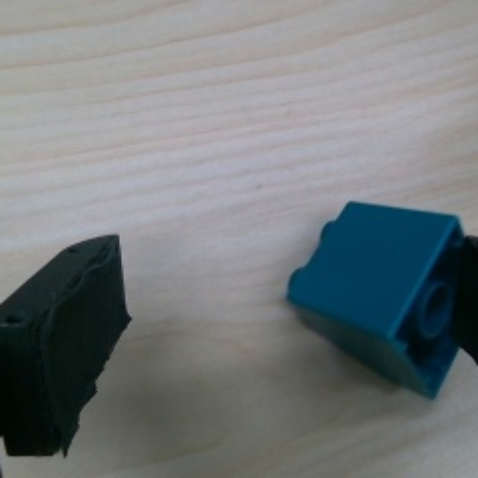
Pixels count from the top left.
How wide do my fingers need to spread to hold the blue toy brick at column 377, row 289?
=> 0.031 m.
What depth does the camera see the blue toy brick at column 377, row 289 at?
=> 0.095 m.
